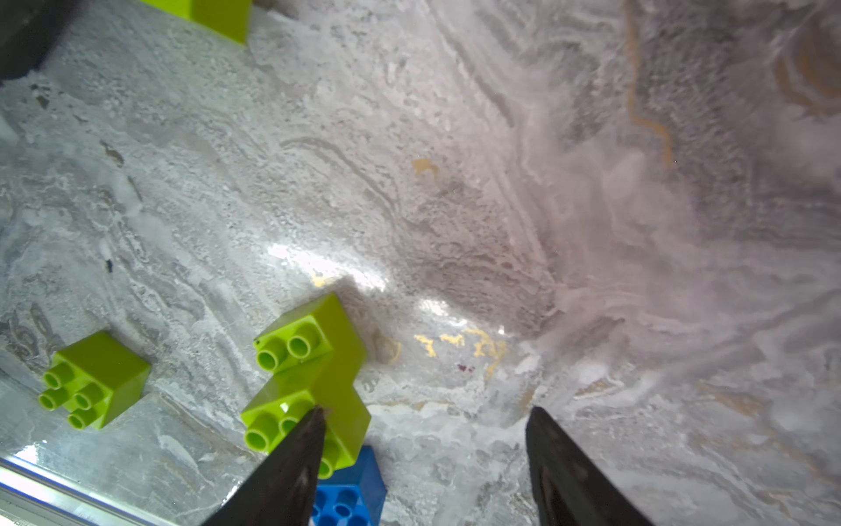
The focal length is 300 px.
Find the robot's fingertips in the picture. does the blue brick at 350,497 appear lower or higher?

Lower.

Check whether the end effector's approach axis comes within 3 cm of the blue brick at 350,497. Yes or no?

No.

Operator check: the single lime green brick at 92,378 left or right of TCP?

Left.

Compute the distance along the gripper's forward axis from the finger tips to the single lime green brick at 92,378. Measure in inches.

1.5 in.

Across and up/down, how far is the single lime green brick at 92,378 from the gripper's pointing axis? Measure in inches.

Left by 6.2 in, down by 0.9 in.

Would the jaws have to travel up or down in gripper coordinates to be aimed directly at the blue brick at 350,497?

Down.

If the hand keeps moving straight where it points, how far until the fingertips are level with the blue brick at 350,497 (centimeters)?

1.3 cm.

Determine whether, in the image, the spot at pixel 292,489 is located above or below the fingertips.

Below.

